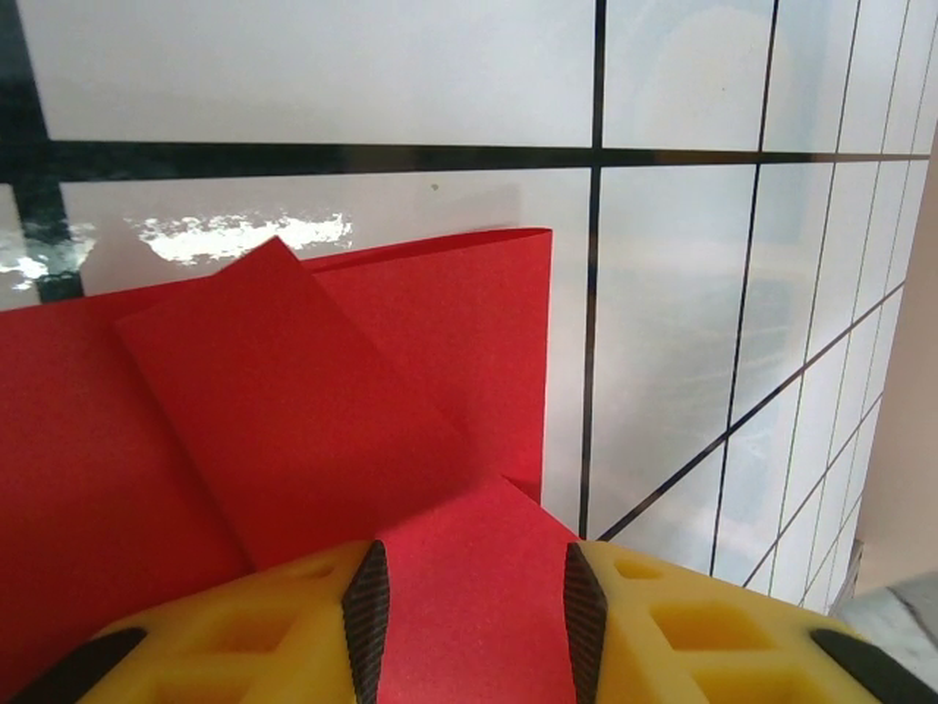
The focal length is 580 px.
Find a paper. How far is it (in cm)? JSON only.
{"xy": [293, 396], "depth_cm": 7.6}
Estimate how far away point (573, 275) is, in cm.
12.5
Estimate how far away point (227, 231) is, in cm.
7.0
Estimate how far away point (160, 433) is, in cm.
6.8
